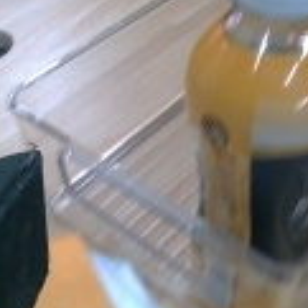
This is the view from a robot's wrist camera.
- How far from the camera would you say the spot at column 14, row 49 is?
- about 42.4 centimetres
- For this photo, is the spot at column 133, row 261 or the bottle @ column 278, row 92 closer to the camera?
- the bottle @ column 278, row 92
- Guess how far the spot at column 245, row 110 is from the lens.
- about 16.9 centimetres
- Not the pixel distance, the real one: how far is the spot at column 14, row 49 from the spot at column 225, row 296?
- about 28.2 centimetres
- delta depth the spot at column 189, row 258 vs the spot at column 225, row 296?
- about 5.9 centimetres
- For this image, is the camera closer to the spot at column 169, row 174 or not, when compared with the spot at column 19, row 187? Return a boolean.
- false
